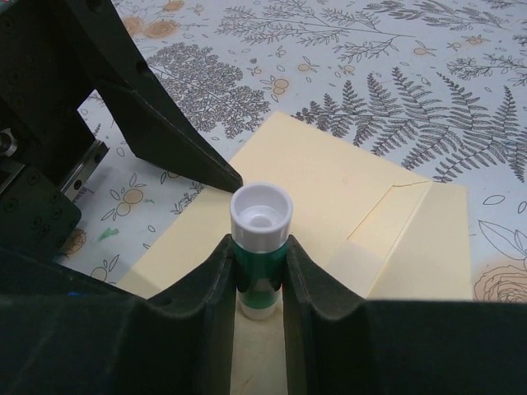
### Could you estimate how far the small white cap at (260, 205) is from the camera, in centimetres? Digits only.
10.4

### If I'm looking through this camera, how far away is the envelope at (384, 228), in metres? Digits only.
0.174

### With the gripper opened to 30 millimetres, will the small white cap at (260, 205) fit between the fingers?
Yes

